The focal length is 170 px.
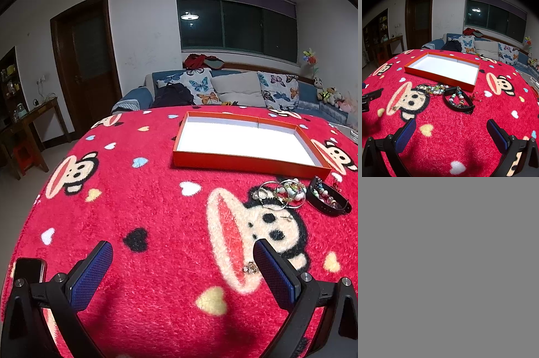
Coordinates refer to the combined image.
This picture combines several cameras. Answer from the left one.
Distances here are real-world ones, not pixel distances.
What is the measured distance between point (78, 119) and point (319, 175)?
2.689 meters

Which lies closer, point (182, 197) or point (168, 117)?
point (182, 197)

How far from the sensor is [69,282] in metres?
0.058

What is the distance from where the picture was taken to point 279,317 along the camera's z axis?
101mm

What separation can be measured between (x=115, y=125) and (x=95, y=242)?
1.325 ft

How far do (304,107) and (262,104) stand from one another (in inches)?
28.73

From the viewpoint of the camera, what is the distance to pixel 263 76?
1525 mm

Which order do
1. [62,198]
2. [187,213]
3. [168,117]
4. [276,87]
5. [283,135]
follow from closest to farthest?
[187,213]
[62,198]
[283,135]
[168,117]
[276,87]

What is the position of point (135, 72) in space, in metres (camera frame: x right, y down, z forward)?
(-0.524, -1.303, 1.735)

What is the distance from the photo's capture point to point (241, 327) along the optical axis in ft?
0.336

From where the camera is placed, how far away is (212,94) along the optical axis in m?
1.626

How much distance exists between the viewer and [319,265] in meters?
0.131

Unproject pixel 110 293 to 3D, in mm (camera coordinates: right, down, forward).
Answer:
(-74, 120, 139)

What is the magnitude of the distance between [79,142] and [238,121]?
44.1 centimetres

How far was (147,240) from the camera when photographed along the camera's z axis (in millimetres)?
189

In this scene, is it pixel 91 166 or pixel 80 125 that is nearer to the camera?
pixel 91 166

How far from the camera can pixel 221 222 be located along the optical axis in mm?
199
